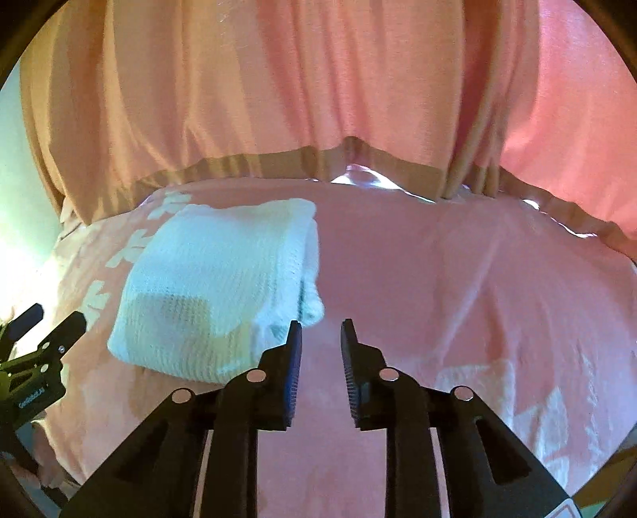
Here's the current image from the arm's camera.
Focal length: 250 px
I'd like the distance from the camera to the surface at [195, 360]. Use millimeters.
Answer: Roughly 179 millimeters from the viewpoint.
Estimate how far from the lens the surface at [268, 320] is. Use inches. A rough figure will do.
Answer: Estimated at 7 inches.
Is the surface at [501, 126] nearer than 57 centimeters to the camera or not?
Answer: yep
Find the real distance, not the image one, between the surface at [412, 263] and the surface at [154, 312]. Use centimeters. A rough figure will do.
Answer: I'd say 31 centimeters.
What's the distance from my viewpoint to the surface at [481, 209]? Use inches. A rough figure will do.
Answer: The camera is 16 inches from the surface at [481, 209].
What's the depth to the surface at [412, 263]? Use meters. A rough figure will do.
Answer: It's 0.31 meters away.
